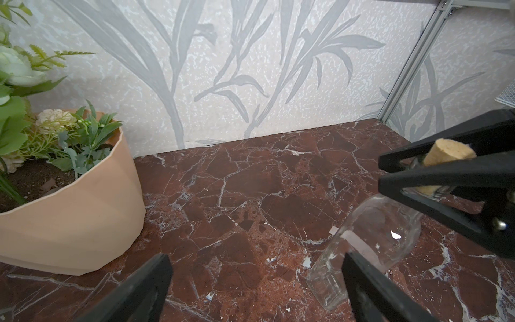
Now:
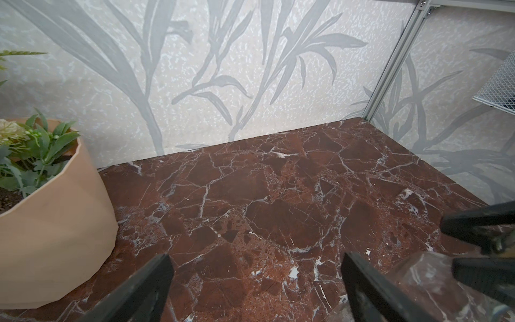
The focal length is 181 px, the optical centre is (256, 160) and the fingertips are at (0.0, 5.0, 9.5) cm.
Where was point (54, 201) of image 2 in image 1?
[103, 180]
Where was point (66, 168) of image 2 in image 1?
[112, 153]
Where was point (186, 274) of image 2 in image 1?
[206, 256]
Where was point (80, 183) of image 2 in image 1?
[123, 167]
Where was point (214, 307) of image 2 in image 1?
[232, 287]
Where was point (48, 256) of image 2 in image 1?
[95, 228]
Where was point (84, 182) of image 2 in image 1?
[125, 166]
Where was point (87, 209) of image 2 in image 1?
[125, 190]
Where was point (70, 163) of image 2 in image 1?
[115, 148]
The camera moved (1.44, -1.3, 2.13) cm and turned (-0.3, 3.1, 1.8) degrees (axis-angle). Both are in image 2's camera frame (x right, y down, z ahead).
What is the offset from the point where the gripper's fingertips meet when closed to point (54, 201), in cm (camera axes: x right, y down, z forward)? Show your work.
In image 1: (103, 180)
Lens distortion: small
Corrected for the turn = (103, 180) rotated by (0.3, -3.1, -1.8) degrees = (86, 185)
Shift in x = 86 - 54 = 32 px
Pixels from centre = 86 - 256 = -170 px
Depth = (focal length · move right - pixels from centre · move ahead) / shift = (181 · 1.44 - (-170) · 2.13) / 32 = (260.64 - (-362.1)) / 32 = 622.74 / 32 = 19.5 cm
Right of the camera ≈ -21.9 cm
Down from the camera ≈ 4.2 cm
Offset = (right, down, depth) - fingertips = (-21.9, 4.2, 19.5) - (0.0, 5.0, 9.5) = (-21.9, -0.8, 10.0) cm
Between the fingers? no
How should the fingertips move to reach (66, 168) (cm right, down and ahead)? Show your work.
In image 1: (112, 153)
Lens distortion: small
Corrected for the turn = (112, 153) rotated by (0.3, -3.1, -1.8) degrees = (95, 157)
Shift in x = 95 - 66 = 29 px
Pixels from centre = 95 - 256 = -161 px
Depth = (focal length · move right - pixels from centre · move ahead) / shift = (181 · 1.44 - (-161) · 2.13) / 29 = (260.64 - (-342.93)) / 29 = 603.57 / 29 = 20.8 cm
Right of the camera ≈ -22.0 cm
Down from the camera ≈ 0.9 cm
Offset = (right, down, depth) - fingertips = (-22.0, 0.9, 20.8) - (0.0, 5.0, 9.5) = (-22.0, -4.1, 11.3) cm
Between the fingers? no
